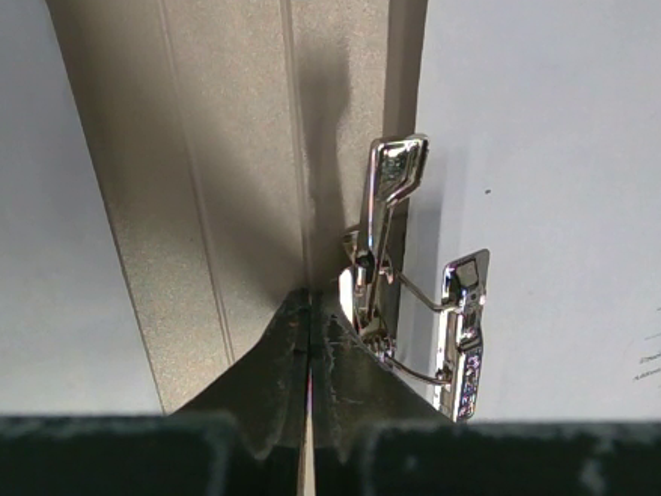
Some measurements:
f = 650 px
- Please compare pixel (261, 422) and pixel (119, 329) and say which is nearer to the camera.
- Pixel (261, 422).
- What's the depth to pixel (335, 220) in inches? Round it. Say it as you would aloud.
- Six inches.
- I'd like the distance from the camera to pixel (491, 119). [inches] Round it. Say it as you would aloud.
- Six inches.
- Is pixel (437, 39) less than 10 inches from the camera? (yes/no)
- Yes.
